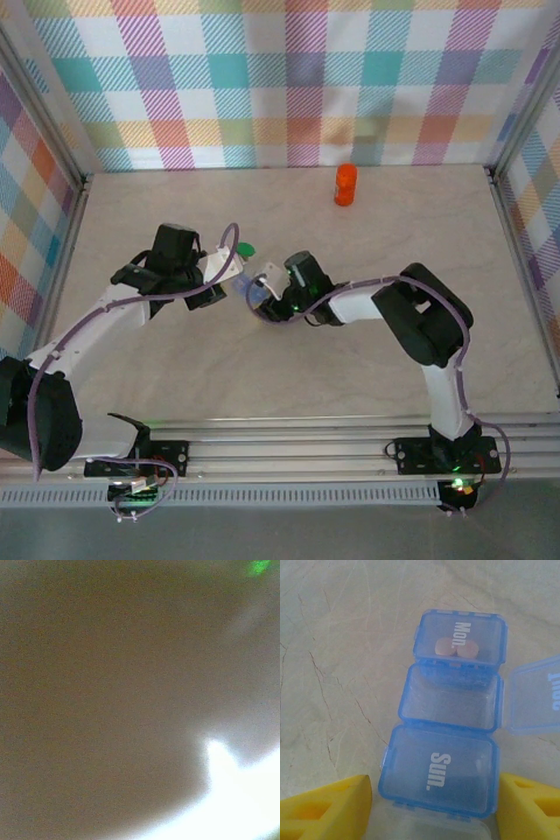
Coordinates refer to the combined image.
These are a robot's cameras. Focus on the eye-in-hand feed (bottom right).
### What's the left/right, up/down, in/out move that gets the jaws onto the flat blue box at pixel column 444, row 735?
0.2 inches right, 0.7 inches up and 0.4 inches forward, gripper frame.

